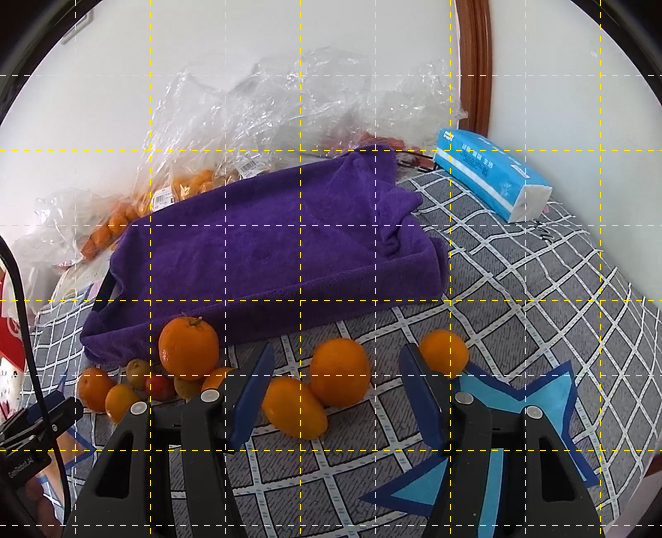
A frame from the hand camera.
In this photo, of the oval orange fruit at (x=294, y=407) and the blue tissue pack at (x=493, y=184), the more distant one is the blue tissue pack.
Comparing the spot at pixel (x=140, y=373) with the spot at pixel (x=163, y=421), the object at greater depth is the spot at pixel (x=140, y=373).
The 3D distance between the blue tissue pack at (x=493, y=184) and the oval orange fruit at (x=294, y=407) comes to 29.5 cm.
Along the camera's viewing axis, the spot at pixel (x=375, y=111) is 37.1 cm out.
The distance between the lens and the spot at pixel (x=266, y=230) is 26.6 cm.
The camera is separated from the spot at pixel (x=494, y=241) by 21.4 cm.
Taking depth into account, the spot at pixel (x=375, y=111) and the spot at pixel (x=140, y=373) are 48.3 cm apart.
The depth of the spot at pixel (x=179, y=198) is 31.9 cm.
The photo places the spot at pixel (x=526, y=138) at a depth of 34.5 cm.
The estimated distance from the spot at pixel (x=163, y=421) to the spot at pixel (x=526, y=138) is 62.5 cm.
